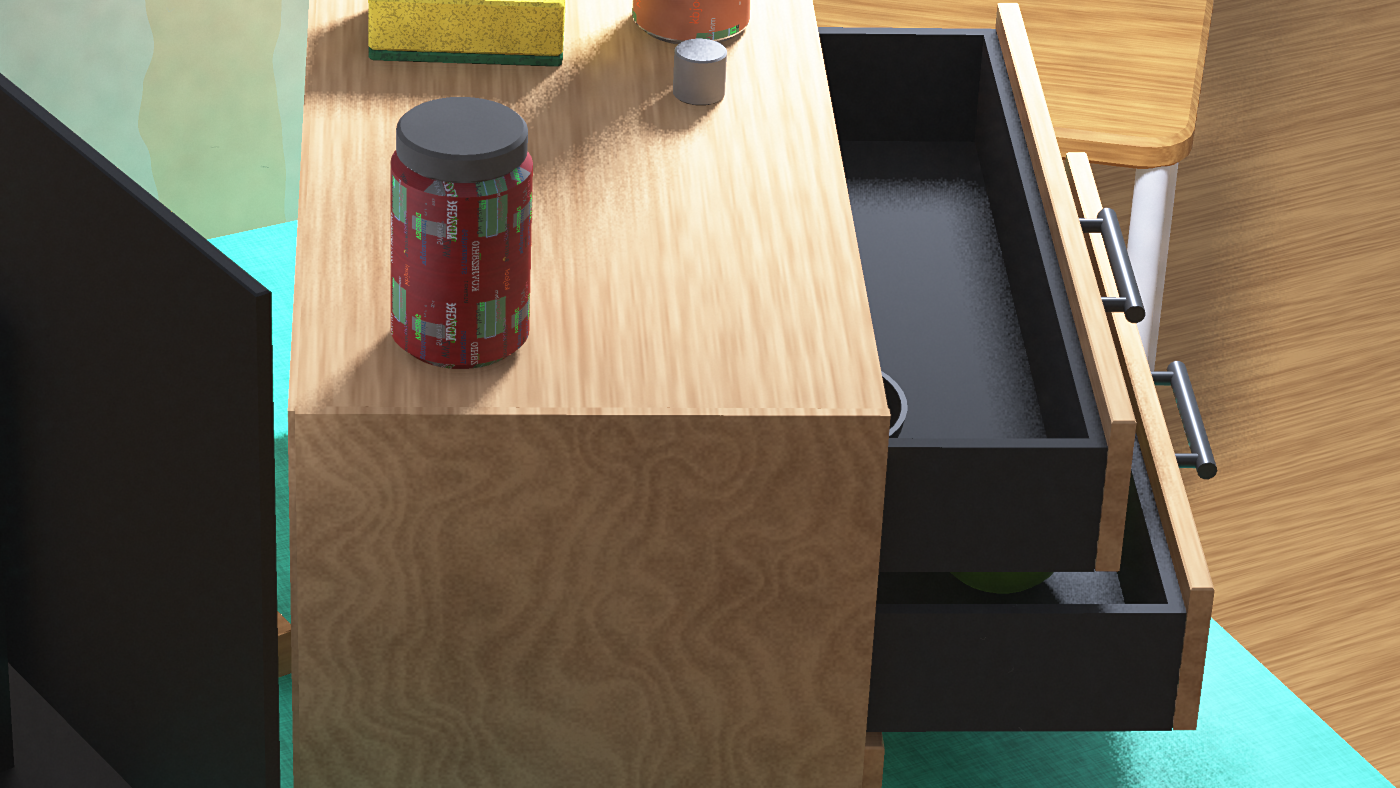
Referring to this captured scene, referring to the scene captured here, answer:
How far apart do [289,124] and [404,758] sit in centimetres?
71.9

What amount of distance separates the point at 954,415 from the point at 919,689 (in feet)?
0.53

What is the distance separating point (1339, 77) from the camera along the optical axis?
4.46 meters

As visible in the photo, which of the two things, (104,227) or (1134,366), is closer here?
(104,227)

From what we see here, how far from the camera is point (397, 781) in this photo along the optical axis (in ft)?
6.60

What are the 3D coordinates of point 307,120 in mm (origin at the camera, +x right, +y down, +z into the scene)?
(-209, -145, 2144)

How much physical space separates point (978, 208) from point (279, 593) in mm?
453

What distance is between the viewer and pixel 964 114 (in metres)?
2.35

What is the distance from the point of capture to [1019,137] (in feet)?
7.26

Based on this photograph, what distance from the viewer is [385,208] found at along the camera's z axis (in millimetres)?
2067

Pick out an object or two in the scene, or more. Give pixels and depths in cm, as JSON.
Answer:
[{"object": "jar", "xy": [460, 232], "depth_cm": 188.9}]

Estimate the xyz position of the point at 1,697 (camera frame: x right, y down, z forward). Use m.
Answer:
(-0.364, 0.158, 2.100)

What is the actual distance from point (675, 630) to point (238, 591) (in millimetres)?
239

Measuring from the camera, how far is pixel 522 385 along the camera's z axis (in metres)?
1.93

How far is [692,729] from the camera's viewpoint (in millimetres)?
2006

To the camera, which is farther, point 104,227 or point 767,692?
point 767,692

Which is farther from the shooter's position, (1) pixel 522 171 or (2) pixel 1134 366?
(2) pixel 1134 366

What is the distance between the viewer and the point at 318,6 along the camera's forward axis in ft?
7.41
